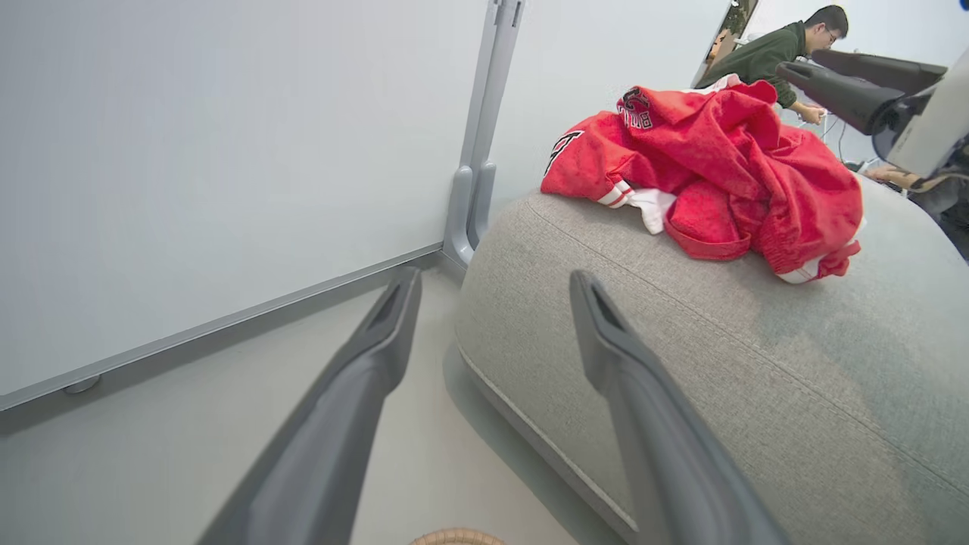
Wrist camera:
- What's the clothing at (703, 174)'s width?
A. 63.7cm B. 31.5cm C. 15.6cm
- C
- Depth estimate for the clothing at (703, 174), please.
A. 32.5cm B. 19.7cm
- A
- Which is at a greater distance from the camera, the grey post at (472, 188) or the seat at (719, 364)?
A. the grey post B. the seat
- A
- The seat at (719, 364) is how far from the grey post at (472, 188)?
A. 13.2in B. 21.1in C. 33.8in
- B
